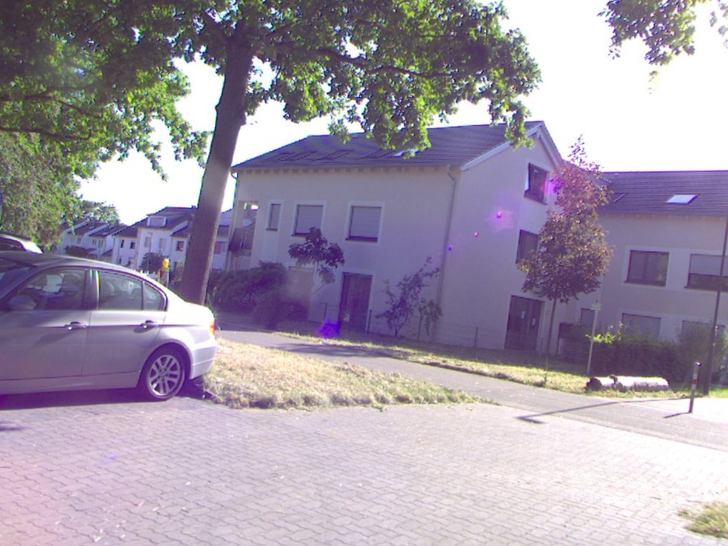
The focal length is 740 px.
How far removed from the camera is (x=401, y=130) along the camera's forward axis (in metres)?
14.4

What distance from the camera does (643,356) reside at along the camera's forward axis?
2269 centimetres

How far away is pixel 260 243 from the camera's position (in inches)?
1473

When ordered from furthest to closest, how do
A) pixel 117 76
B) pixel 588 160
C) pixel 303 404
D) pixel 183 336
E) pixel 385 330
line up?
pixel 385 330
pixel 588 160
pixel 117 76
pixel 303 404
pixel 183 336

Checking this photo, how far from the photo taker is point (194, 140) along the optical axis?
73.1 feet

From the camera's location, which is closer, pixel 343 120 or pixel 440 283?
pixel 343 120

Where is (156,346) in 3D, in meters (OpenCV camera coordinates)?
(-2.23, 0.77, 8.07)

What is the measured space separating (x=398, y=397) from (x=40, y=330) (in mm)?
5370

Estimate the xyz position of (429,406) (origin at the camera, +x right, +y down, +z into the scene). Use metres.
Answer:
(0.96, 1.87, 10.76)

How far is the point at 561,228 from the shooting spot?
27.9 m

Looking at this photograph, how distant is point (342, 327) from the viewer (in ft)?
96.7

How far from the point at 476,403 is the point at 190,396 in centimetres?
499

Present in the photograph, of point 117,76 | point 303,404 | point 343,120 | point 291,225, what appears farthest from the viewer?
point 291,225

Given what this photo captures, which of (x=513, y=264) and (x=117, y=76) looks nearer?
(x=117, y=76)

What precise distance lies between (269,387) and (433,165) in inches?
840

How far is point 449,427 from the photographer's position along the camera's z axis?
9140 millimetres

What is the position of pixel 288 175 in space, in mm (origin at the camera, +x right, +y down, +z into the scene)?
(-3638, -4591, 36494)

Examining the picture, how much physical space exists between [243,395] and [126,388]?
1.50 m

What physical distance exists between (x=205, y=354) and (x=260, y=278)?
2259 centimetres

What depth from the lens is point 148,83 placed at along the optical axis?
15594 millimetres

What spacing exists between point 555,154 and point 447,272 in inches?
345

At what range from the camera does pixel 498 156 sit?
101ft
